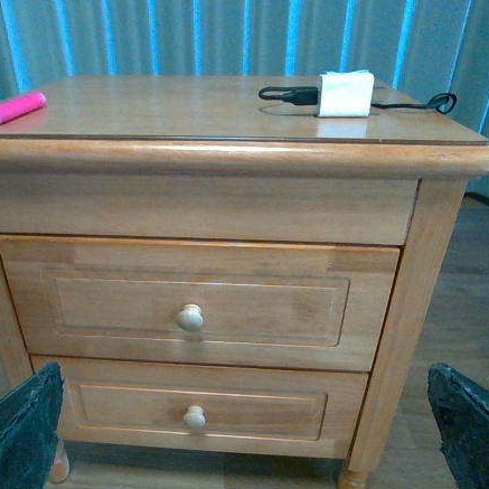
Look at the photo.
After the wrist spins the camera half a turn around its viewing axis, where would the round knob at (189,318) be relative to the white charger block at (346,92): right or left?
right
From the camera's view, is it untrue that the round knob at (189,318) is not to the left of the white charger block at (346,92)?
yes
